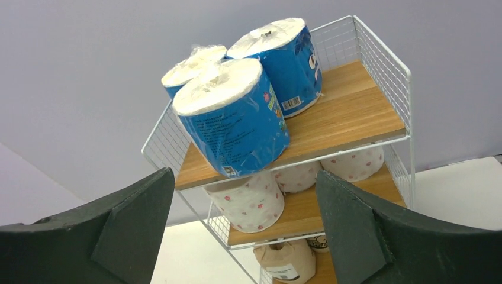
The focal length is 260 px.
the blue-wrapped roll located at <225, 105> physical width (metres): 0.10
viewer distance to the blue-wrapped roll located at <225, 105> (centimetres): 25
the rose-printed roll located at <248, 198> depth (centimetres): 39
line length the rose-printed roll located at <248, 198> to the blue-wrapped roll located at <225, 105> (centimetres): 19
